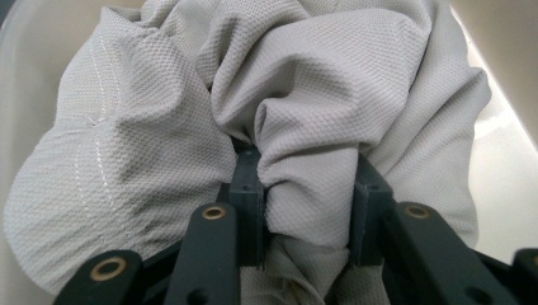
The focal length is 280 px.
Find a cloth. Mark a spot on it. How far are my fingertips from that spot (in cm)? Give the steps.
Where the fingertips would meet: pixel (294, 168), depth ≈ 11.2 cm
Cloth: pixel (324, 79), depth ≈ 7.4 cm
Ahead = object depth − fingertip depth = 7.4 − 11.2 = -3.8 cm
Right of the fingertips ≈ 0.5 cm
Down from the fingertips ≈ -2.6 cm
Total distance = √(ahead² + right² + down²) = √((-3.8)² + 0.5² + (-2.6)²) = 4.6 cm
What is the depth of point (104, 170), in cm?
7.3
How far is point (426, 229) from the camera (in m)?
0.062
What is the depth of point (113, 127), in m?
0.074
